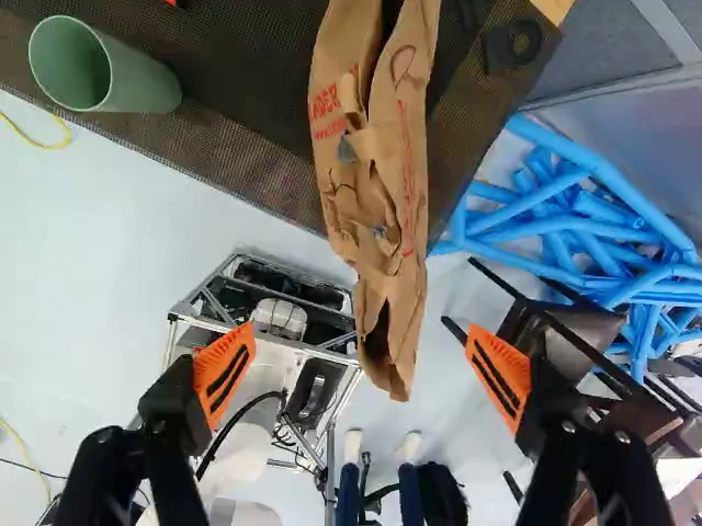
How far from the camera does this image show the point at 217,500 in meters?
0.442

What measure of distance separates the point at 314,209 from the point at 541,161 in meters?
1.015

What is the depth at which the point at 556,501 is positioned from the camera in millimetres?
80

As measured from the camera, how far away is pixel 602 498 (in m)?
0.093

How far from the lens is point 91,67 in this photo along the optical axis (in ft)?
1.011

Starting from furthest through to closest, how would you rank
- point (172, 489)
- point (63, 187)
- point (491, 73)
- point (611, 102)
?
point (63, 187)
point (611, 102)
point (491, 73)
point (172, 489)

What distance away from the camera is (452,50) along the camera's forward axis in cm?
42.6

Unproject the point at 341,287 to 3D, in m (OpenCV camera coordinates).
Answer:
(-0.089, 0.063, 1.187)

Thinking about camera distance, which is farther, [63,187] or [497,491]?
[497,491]

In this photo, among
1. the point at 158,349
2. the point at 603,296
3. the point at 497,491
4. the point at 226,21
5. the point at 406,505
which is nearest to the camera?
the point at 226,21

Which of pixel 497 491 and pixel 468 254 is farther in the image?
pixel 497 491

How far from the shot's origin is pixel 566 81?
2.382ft

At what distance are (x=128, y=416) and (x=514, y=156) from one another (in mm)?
2450

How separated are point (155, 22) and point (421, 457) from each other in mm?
2459

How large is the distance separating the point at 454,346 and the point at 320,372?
3.328 ft

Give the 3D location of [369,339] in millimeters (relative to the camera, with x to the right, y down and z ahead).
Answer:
(8, 67, 271)

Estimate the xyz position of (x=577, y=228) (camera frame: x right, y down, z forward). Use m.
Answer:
(0.895, -0.189, 1.077)

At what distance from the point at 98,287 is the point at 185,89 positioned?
4.096 ft

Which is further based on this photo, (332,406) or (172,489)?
(332,406)

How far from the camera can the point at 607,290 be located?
1171mm

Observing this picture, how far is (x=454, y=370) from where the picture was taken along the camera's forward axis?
162.4 cm

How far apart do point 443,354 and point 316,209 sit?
4.395 ft

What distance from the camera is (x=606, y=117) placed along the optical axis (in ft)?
2.547
